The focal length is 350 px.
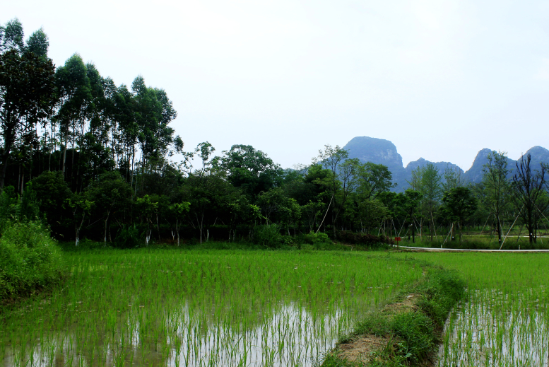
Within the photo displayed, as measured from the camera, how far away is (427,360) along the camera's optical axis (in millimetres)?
3818

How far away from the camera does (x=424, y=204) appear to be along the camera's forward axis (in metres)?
30.7

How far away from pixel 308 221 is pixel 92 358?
69.9 ft

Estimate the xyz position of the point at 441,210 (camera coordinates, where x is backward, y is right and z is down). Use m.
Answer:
(-25.12, 12.50, 2.03)

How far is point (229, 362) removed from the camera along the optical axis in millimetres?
3761

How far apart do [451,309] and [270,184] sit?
21.2 m

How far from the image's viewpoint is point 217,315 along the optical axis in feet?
17.6

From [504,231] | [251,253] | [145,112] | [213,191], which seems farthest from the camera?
[504,231]

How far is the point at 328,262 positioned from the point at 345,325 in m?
7.47

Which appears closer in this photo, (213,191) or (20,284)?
(20,284)

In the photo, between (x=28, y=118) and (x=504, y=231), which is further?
(x=504, y=231)

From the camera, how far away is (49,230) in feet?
34.9

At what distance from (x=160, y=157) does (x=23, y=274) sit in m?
18.7

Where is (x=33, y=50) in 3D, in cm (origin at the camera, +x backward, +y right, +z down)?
(-2333, -1517, -841)

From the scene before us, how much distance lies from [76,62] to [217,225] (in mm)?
13638

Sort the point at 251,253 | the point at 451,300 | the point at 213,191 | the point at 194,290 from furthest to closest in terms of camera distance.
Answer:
the point at 213,191 > the point at 251,253 > the point at 194,290 > the point at 451,300

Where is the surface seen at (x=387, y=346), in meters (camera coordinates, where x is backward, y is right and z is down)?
(-3.63, 1.21, 1.73)

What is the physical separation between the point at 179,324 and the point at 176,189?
57.6 ft

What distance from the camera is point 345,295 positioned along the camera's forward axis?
269 inches

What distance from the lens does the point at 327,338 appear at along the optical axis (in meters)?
4.48

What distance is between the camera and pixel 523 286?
755cm

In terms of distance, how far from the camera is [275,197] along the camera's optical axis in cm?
2263

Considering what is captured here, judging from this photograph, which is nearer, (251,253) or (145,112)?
(251,253)
